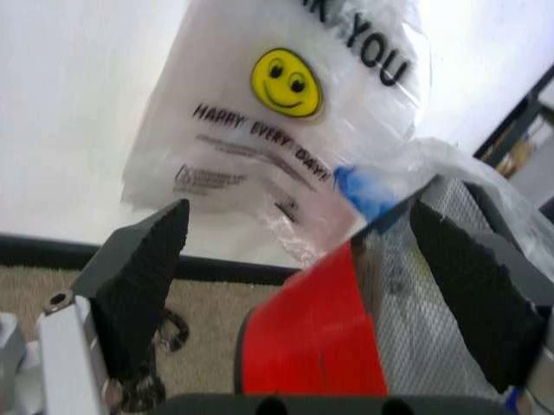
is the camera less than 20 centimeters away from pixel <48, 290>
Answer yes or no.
no
